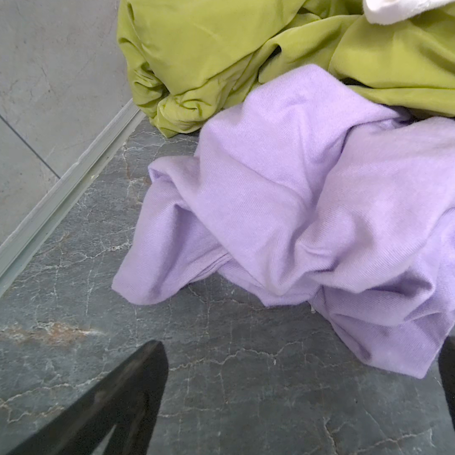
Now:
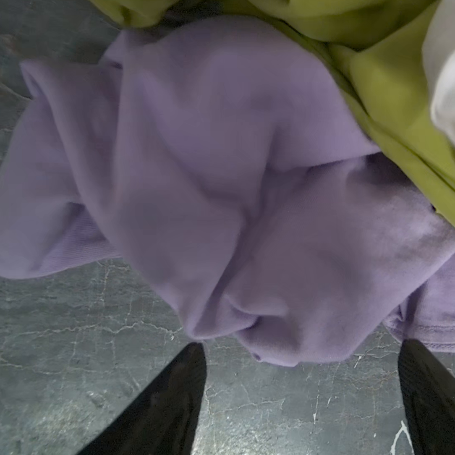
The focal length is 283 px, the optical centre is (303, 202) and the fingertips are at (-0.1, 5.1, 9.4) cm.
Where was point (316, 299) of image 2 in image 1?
[372, 196]
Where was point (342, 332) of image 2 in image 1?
[410, 214]
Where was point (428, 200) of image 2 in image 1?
[446, 115]
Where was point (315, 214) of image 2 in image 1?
[350, 154]
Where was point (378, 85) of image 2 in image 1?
[354, 57]
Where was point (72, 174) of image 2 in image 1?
[177, 189]
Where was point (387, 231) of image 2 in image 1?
[417, 139]
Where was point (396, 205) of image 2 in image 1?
[418, 126]
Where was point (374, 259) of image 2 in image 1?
[411, 153]
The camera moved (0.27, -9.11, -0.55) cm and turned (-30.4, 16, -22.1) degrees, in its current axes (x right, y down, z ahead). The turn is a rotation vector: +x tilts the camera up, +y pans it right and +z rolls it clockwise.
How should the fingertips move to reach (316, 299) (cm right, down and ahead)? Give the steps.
In image 1: (372, 196)
Lens distortion: small
With the camera's turn undone = (372, 196) rotated by (30.4, -16, 22.1) degrees = (324, 50)
Shift in y = 50 - 299 = -249 px
Pixels from centre = 50 - 202 = -152 px
Depth = (focal length * move down - pixels from centre * move ahead) / shift = (283 * (-9.11) - (-152) * (-0.55)) / (-249) = (-2578.13 - 83.6) / (-249) = -2661.73 / (-249) = 10.7 cm
Right of the camera ~ 0.5 cm
Down from the camera ~ 3.4 cm
Offset = (right, down, depth) - fingertips = (0.5, 3.4, 10.7) - (-0.1, 5.1, 9.4) = (0.6, -1.7, 1.3) cm
Between the fingers? no
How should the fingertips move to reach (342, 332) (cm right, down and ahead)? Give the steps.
In image 1: (410, 214)
Lens distortion: small
With the camera's turn undone = (410, 214) rotated by (30.4, -16, 22.1) degrees = (349, 87)
Shift in y = 87 - 332 = -245 px
Pixels from centre = 87 - 202 = -115 px
Depth = (focal length * move down - pixels from centre * move ahead) / shift = (283 * (-9.11) - (-115) * (-0.55)) / (-245) = (-2578.13 - 63.25) / (-245) = -2641.38 / (-245) = 10.8 cm
Right of the camera ~ 1.5 cm
Down from the camera ~ 4.6 cm
Offset = (right, down, depth) - fingertips = (1.5, 4.6, 10.8) - (-0.1, 5.1, 9.4) = (1.6, -0.5, 1.4) cm
Between the fingers? maybe
